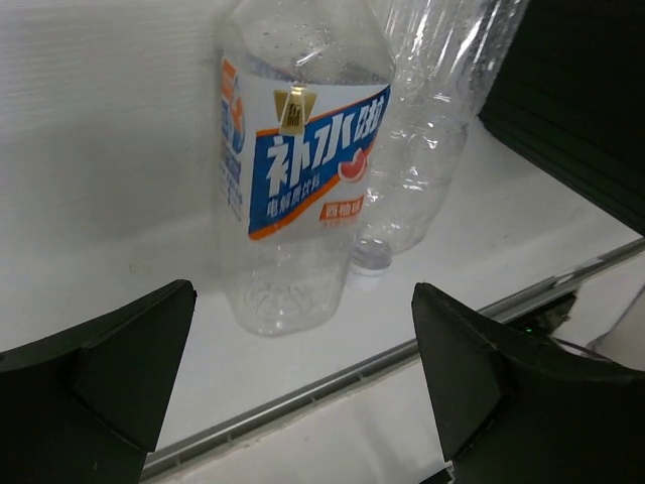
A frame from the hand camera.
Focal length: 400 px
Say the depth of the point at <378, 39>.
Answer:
8.0 inches
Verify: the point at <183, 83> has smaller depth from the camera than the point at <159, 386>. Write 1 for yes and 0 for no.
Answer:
0
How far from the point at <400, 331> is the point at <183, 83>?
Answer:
12.3 inches
